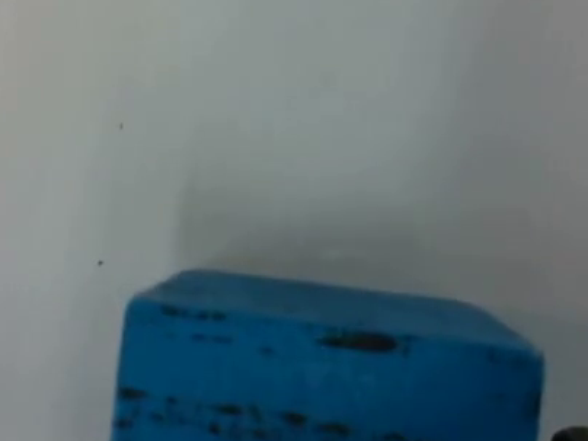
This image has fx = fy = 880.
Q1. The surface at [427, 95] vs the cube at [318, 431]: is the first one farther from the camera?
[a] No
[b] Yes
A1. [b]

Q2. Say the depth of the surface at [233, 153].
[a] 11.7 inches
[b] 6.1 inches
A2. [b]

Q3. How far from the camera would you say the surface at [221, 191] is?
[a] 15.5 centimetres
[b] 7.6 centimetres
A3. [a]

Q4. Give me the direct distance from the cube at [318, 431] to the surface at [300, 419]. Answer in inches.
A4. 0.1 inches

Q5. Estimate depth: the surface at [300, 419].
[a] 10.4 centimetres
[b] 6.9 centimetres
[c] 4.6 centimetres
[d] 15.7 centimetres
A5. [a]

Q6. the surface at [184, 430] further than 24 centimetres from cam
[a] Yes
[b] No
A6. [b]

